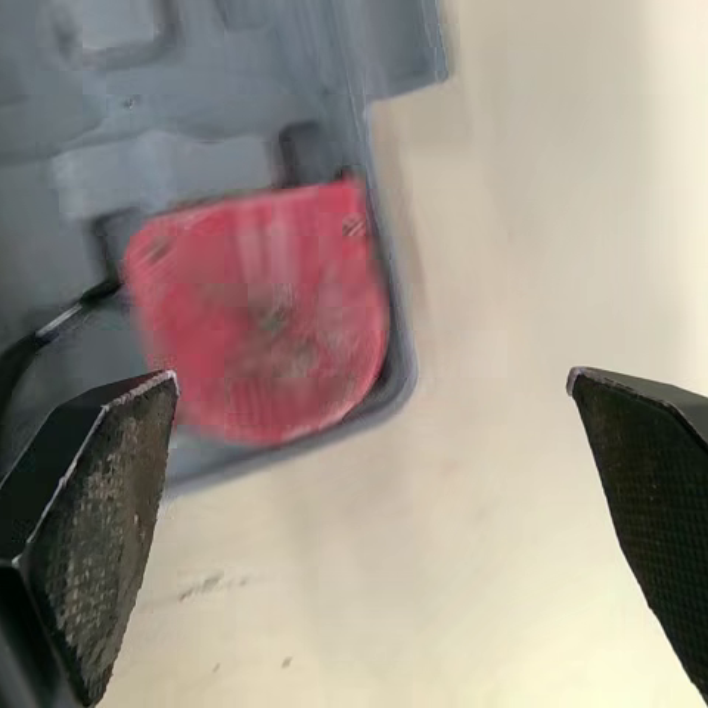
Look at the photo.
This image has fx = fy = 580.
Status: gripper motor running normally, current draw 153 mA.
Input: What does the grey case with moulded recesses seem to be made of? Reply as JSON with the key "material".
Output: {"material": "plastic"}
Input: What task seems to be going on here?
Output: Picking or placing a red object in a case
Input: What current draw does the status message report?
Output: The reported current draw is 153 mA.
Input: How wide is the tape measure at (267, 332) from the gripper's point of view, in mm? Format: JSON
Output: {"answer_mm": 60}
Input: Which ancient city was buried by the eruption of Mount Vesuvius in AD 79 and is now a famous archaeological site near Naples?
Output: The city was Pompeii.
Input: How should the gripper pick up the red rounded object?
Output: Line the jaws up with its opposite sides, close them gently and lift it straight up out of its recess.
